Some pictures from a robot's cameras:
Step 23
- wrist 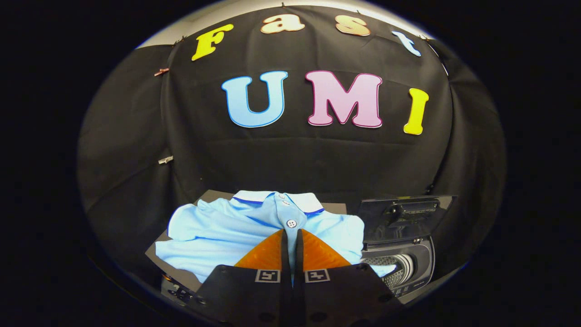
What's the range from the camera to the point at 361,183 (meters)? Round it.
0.79

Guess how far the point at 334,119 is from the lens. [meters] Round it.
0.64

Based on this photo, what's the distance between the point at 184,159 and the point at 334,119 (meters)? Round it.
0.95

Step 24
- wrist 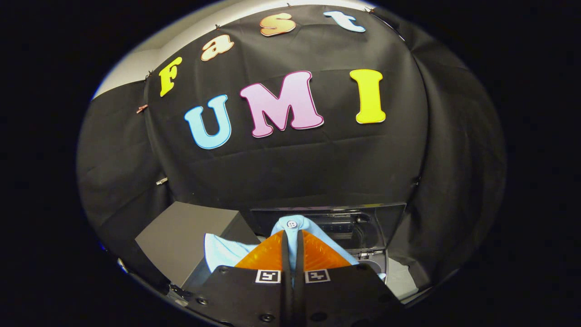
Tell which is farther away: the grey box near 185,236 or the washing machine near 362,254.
washing machine

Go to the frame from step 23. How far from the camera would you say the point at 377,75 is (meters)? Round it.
0.48

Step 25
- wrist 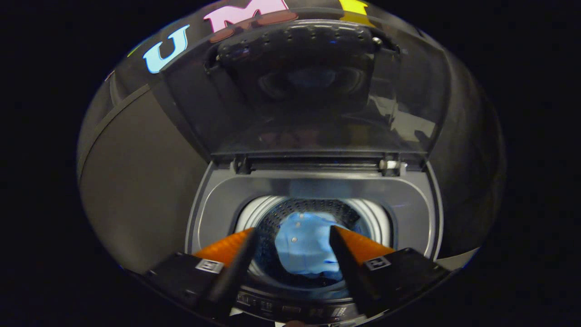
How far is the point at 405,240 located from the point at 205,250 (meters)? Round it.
0.24

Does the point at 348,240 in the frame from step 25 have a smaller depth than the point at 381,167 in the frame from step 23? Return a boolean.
true

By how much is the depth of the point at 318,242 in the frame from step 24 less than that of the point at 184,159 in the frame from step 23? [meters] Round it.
0.65

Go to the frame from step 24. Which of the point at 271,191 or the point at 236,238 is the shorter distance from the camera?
point at 236,238

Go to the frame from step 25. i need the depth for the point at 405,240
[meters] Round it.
0.13

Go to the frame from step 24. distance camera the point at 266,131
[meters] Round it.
0.69

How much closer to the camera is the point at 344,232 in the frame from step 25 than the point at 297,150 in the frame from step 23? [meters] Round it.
0.61

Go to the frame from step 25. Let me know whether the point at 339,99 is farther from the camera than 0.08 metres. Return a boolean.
true

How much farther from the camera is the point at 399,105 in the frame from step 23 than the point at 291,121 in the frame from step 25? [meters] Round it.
0.31

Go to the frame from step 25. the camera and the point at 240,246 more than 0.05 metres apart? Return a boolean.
true

